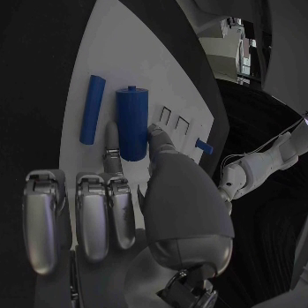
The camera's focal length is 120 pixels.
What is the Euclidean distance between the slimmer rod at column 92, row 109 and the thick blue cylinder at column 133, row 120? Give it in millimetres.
39 millimetres
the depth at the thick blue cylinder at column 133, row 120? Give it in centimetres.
11.2 centimetres
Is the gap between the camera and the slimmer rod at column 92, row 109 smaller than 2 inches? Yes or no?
no
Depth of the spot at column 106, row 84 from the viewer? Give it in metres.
0.103 metres
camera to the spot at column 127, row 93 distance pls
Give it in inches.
4.0 inches
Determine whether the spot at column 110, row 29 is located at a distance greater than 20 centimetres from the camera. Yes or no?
no
